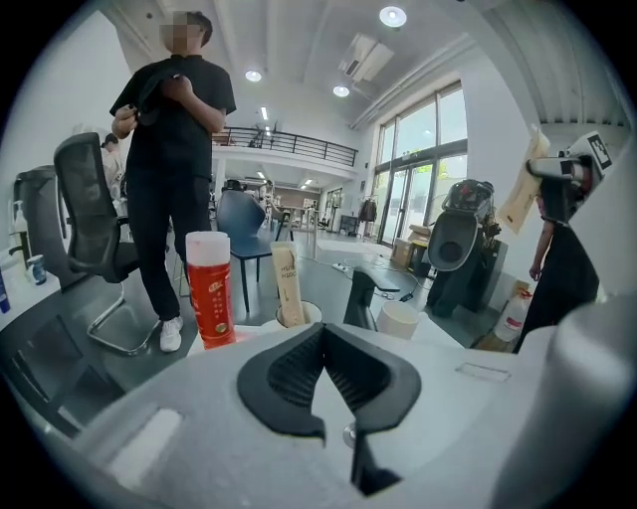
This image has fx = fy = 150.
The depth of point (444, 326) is 103 centimeters.
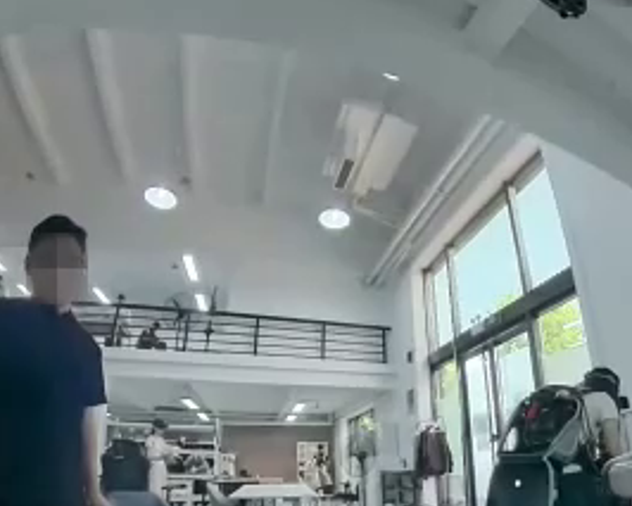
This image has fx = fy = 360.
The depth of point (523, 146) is 401 centimeters.
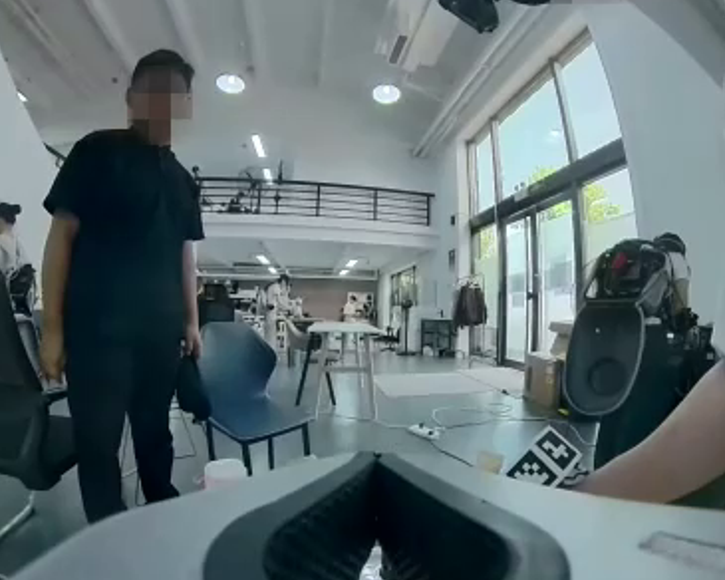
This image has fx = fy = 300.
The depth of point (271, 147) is 660 centimeters.
